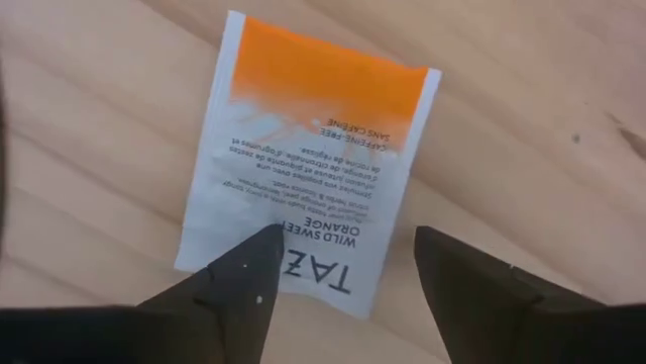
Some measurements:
Prompt: How far back from the lens is the surface at x=94, y=193? Use a full sentence.
Response: The distance from the camera to the surface at x=94, y=193 is 9.2 centimeters.

Prompt: How far back from the lens is the surface at x=238, y=165? Use a full sentence.
Response: The distance from the camera to the surface at x=238, y=165 is 9.2 centimeters.

Prompt: How far back from the lens is the surface at x=562, y=258? Use a full sentence.
Response: The distance from the camera to the surface at x=562, y=258 is 10.7 centimeters.

Prompt: How far back from the lens is the surface at x=512, y=237? Use a full sentence.
Response: The distance from the camera to the surface at x=512, y=237 is 10.4 centimeters.

Prompt: How far back from the lens is the surface at x=176, y=241? Use a full sentence.
Response: The distance from the camera to the surface at x=176, y=241 is 9.6 centimeters.

Prompt: How far back from the lens is the surface at x=130, y=119? Use a full sentence.
Response: The distance from the camera to the surface at x=130, y=119 is 8.9 centimeters.

Prompt: i need the depth for the surface at x=214, y=222
Use a full sentence.
Response: The surface at x=214, y=222 is at a depth of 9.5 centimeters.

